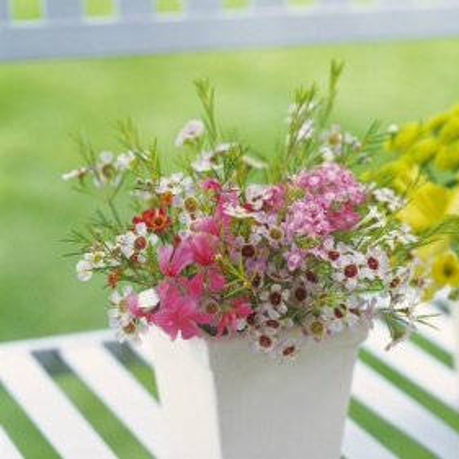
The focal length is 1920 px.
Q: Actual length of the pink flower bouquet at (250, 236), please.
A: Around 22.2 cm long.
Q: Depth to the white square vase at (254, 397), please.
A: Roughly 116.8 cm.
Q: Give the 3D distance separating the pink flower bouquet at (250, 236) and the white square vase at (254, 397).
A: Looks like 10.5 cm.
